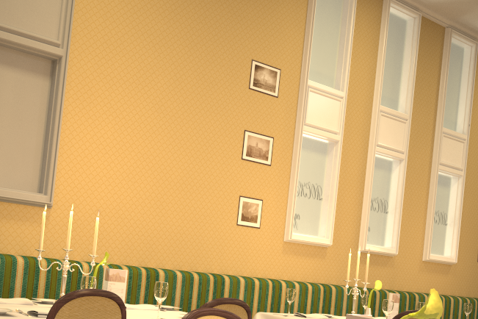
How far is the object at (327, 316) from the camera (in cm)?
575.7
